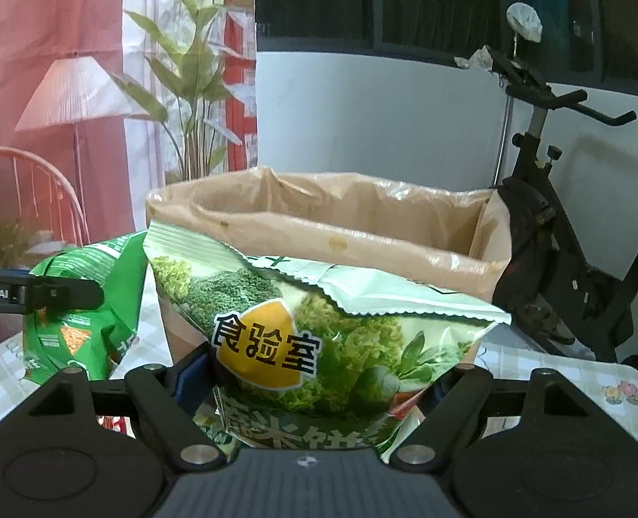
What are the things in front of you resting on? They are on a surface covered with a light patterned cloth.
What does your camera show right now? A pale green snack bag with vegetables printed on it is at your black gripper, in front of an open brown box, with another green snack bag to the left.
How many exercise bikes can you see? One exercise bike.
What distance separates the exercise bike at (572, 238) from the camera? roughly 964 mm
